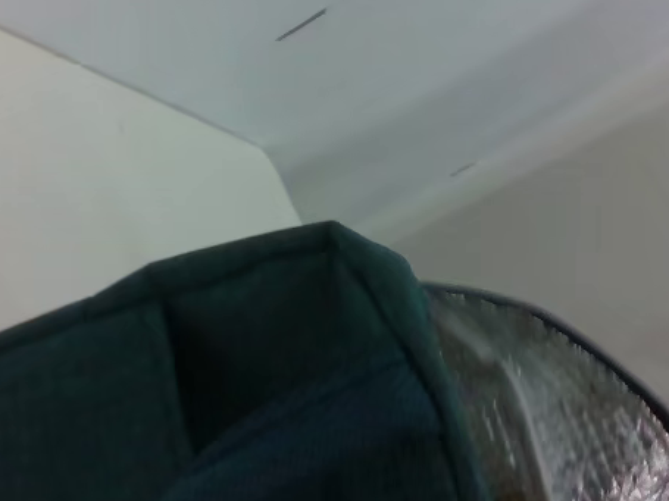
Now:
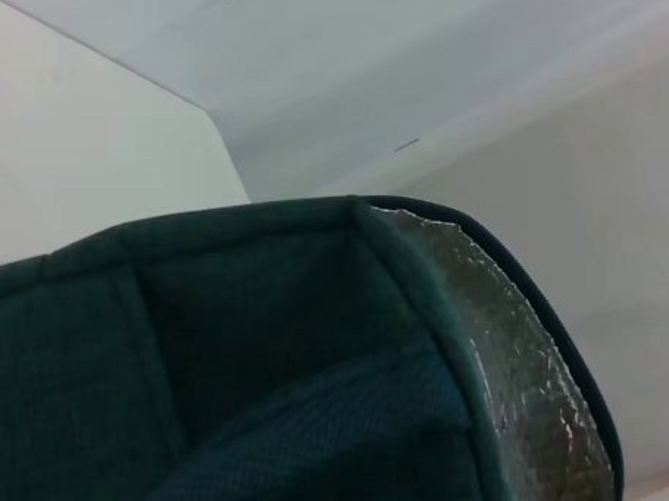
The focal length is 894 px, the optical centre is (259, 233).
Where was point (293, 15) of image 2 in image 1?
[343, 54]
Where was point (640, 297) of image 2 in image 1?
out of view
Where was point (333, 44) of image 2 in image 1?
[382, 79]
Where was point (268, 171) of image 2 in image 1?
[322, 201]
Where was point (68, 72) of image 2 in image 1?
[129, 121]
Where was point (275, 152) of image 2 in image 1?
[329, 182]
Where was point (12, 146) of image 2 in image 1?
[80, 197]
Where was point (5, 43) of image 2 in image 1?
[71, 99]
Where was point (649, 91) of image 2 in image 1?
out of view
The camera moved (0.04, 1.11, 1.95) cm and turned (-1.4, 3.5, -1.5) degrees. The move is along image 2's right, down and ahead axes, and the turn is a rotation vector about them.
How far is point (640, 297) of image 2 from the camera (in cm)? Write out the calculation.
Match in image 1: out of view, so can't triangulate
Depth by eye ~ 148.2 cm
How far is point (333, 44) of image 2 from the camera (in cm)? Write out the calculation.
Match in image 1: (382, 79)
Lens distortion: small
Corrected for the turn = (382, 79) rotated by (1.4, -3.5, 1.5) degrees = (331, 60)
Shift in y = 60 - 44 = 16 px
Pixels from centre = 60 - 233 = -173 px
Depth = (focal length * move down - pixels from centre * move ahead) / shift = (894 * 1.11 - (-173) * 1.95) / 16 = (992.34 - (-337.35)) / 16 = 1329.69 / 16 = 83.1 cm
